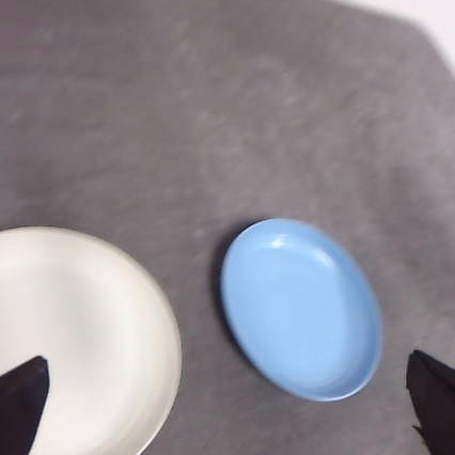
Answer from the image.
<question>If you push the blue plate at (301, 309) toward the centre of the photo, on which side of it are you, right or left?
[a] right
[b] left</question>
<answer>[a] right</answer>
<question>If the blue plate at (301, 309) were pushed sideways toward the image's nearest edge, would it go right or left?
[a] right
[b] left</question>
<answer>[a] right</answer>
